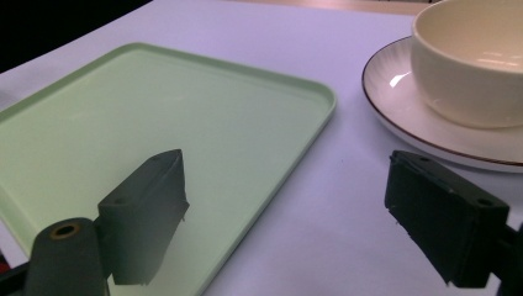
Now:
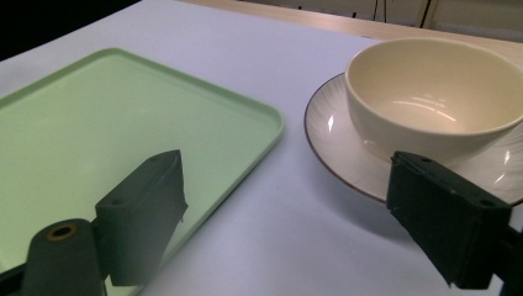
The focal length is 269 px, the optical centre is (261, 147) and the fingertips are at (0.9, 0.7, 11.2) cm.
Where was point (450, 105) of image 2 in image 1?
out of view
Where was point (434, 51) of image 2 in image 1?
[505, 4]
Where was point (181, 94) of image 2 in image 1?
[216, 80]
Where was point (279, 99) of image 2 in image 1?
[323, 77]
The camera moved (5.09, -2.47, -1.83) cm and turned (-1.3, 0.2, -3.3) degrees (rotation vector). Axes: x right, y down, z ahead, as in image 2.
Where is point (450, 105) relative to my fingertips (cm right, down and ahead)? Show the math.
Match in image 1: out of view, so can't triangulate
Depth by eye ≈ 23.2 cm
Right of the camera ≈ 16.5 cm
Down from the camera ≈ -3.7 cm
Offset = (right, down, depth) − fingertips = (16.5, -3.7, 23.2) − (0.9, 0.7, 11.2) = (15.6, -4.4, 12.0) cm
Between the fingers? no
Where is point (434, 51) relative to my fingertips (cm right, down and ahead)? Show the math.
Match in image 1: (505, 4)
Lens distortion: small
Without the rotation = (505, 4) rotated by (1.3, -0.2, 3.3) degrees = (514, 11)
Disparity in x = 514 − 434 = 80 px
Pixels from centre = 514 − 261 = 253 px
Depth = (focal length × move right − pixels from centre × move ahead) / disparity = (269 × 5.09 − 253 × (-1.83)) / 80 = (1369.21 − (-462.99)) / 80 = 1832.2 / 80 = 22.9 cm
Right of the camera ≈ 15.0 cm
Down from the camera ≈ -8.3 cm
Offset = (right, down, depth) − fingertips = (15.0, -8.3, 22.9) − (0.9, 0.7, 11.2) = (14.1, -9.0, 11.7) cm
Between the fingers? no
